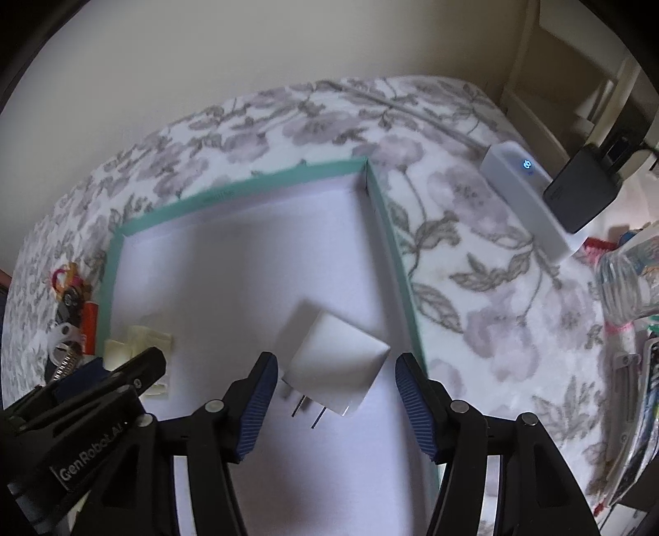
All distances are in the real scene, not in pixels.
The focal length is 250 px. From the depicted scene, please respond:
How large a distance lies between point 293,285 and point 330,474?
0.405ft

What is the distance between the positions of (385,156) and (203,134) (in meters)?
0.228

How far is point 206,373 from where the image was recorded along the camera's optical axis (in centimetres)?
14.9

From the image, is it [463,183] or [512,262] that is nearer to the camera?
[512,262]

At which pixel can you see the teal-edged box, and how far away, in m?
(242, 191), 0.173 m

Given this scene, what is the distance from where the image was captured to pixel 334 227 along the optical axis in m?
0.176

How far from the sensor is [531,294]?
0.150m

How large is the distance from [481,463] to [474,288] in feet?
0.435

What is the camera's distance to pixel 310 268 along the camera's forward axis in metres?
0.167

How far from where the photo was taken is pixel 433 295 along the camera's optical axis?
15.7 centimetres

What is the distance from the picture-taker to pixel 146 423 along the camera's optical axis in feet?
0.190

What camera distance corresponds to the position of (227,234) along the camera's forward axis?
0.599ft

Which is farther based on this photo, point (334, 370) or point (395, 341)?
point (395, 341)

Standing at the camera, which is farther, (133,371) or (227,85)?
(227,85)

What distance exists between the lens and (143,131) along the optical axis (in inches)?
10.84

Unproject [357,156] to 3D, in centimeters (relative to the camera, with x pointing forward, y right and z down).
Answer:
(20.2, 2.0, -11.9)

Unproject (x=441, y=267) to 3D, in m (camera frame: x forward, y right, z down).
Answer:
(0.163, 0.074, -0.015)

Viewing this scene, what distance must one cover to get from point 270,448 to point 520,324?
18.7 cm

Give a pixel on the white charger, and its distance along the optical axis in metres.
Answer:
[335,364], 0.119 metres
